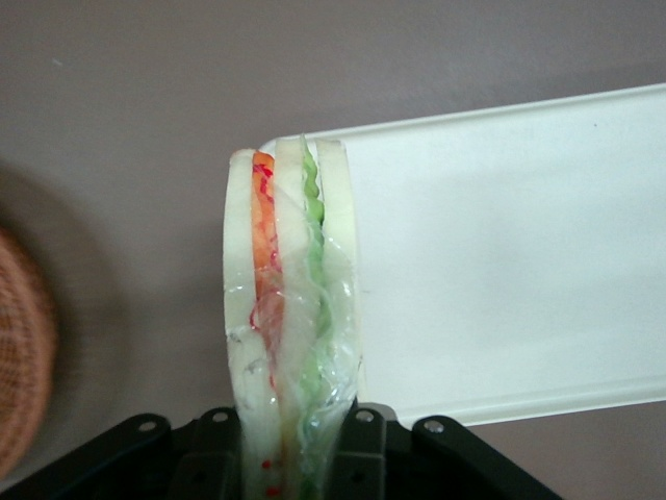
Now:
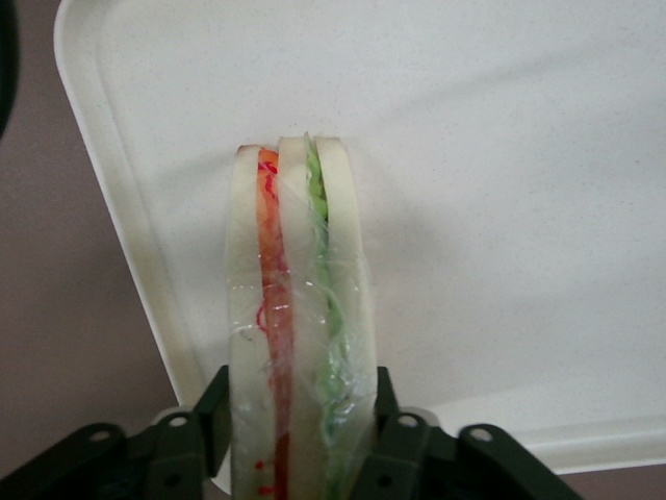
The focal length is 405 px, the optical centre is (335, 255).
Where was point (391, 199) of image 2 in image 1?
[416, 262]
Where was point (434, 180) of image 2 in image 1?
[439, 253]
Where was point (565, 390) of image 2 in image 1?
[504, 373]
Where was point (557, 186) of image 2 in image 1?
[501, 261]
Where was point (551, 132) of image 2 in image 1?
[498, 234]
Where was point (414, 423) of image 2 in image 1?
on the gripper
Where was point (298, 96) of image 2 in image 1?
[372, 205]
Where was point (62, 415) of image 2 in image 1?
[195, 384]
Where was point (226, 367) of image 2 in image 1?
on the gripper
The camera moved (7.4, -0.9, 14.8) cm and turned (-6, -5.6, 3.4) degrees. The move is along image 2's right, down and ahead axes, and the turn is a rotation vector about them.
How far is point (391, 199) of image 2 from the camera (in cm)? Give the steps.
In image 1: (416, 262)
Lens distortion: small
Corrected for the turn = (416, 262) rotated by (6, 5.6, -3.4) degrees = (458, 213)
Shift in x = 458 - 391 = 67 px
Pixels from centre = 458 - 335 = 123 px
Depth = (focal length * move right - pixels from centre * move ahead) / shift = (405 * 7.4 - 123 * 14.8) / 67 = (2997 - 1820.4) / 67 = 1176.6 / 67 = 17.6 cm
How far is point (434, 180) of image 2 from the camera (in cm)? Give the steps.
In image 1: (439, 253)
Lens distortion: small
Corrected for the turn = (439, 253) rotated by (6, 5.6, -3.4) degrees = (482, 202)
Shift in x = 482 - 434 = 48 px
Pixels from centre = 482 - 335 = 147 px
Depth = (focal length * move right - pixels from centre * move ahead) / shift = (405 * 7.4 - 147 * 14.8) / 48 = (2997 - 2175.6) / 48 = 821.4 / 48 = 17.1 cm
